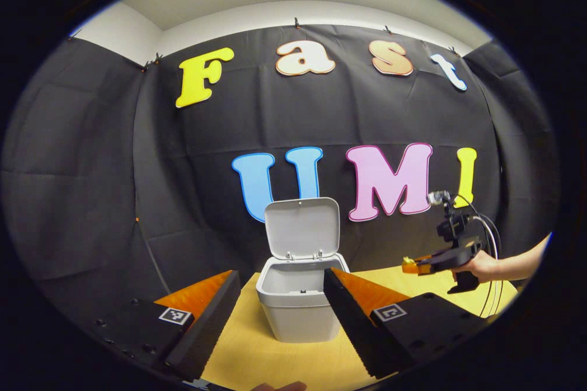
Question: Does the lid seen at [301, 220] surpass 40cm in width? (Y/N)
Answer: N

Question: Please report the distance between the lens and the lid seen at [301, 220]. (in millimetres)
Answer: Roughly 487mm.

